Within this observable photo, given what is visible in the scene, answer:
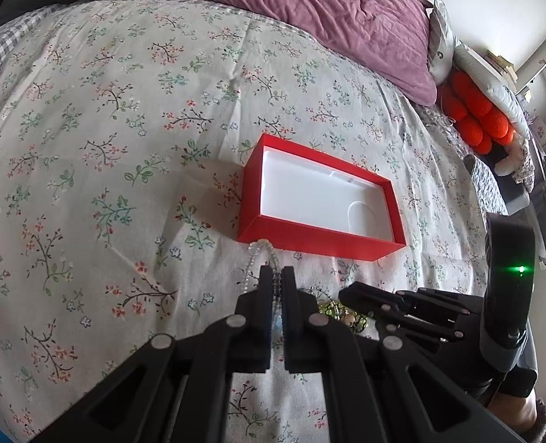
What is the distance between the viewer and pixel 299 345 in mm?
70

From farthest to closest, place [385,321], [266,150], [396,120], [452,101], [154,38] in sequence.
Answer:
[452,101] > [396,120] > [154,38] > [266,150] > [385,321]

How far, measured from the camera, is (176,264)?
0.617ft

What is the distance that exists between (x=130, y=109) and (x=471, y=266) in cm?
65.1

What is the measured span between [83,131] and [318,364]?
299mm

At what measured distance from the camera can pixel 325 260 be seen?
25.8 centimetres

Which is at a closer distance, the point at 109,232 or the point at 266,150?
the point at 109,232

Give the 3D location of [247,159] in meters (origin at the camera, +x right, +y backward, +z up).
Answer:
(-0.029, -0.269, 0.071)

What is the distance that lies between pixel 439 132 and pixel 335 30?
1.352ft

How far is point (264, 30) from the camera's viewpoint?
35.0 cm

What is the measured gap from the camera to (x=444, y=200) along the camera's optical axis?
0.438 meters

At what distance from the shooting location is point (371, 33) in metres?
0.471

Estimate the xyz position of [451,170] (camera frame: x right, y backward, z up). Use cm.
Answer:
(43.7, -46.1, 12.1)

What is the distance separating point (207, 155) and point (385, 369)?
0.248m

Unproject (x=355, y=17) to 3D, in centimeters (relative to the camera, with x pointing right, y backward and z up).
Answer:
(21.8, -43.9, 54.2)

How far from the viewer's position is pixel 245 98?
0.298 m

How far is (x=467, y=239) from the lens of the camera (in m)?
0.404

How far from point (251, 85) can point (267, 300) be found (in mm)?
313

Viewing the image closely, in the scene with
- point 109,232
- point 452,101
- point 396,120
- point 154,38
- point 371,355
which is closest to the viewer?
point 371,355

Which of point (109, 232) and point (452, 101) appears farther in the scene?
point (452, 101)

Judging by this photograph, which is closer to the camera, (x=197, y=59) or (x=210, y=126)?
(x=210, y=126)

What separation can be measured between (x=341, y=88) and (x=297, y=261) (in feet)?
1.085

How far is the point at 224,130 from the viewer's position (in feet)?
0.865
